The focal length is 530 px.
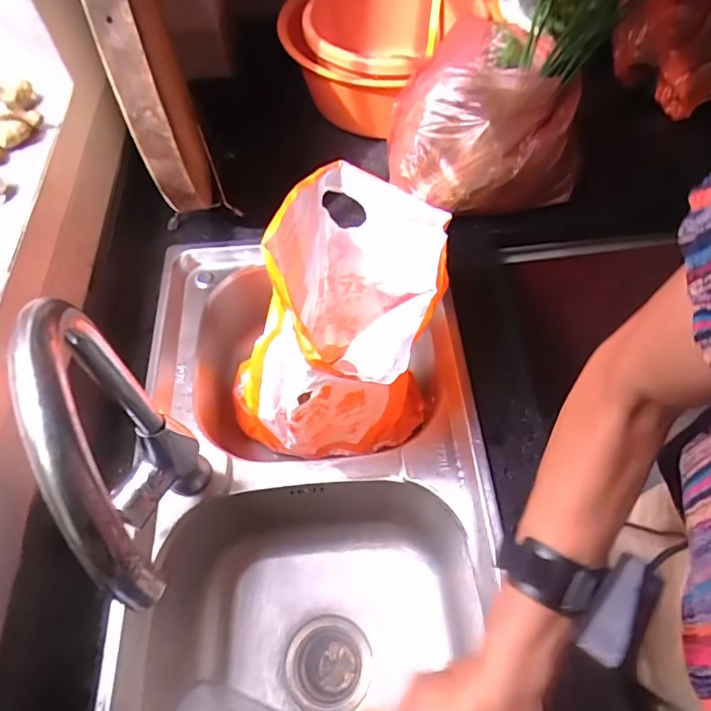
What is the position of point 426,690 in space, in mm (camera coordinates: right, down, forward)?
(52, 245, 388)

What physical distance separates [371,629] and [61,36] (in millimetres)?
828

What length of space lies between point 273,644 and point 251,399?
0.319 meters

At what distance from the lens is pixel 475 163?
2.389 feet

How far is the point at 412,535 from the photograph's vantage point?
711 mm

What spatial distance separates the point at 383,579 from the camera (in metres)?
0.710

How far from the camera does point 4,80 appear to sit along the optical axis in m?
0.670

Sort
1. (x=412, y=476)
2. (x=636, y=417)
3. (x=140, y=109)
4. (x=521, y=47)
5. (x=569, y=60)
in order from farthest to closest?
(x=521, y=47), (x=569, y=60), (x=412, y=476), (x=140, y=109), (x=636, y=417)

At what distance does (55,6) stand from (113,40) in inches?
7.14

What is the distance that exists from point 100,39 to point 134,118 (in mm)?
72

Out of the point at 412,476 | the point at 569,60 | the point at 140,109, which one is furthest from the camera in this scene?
the point at 569,60

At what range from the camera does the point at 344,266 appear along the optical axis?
28.53 inches

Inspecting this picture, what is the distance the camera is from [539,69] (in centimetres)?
73.4

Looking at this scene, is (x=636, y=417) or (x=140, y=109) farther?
(x=140, y=109)

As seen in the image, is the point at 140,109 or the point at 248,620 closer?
the point at 140,109

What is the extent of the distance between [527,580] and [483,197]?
21.15 inches

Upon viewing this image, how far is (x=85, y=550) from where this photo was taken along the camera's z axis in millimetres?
251

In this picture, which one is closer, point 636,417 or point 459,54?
point 636,417

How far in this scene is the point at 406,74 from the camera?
77.4 centimetres

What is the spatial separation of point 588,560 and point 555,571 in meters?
0.027

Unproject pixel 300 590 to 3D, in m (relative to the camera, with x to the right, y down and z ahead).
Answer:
(-0.074, 0.315, 0.710)

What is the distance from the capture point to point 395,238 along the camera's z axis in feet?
2.238

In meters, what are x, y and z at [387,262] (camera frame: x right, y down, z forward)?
(0.043, -0.126, 0.714)
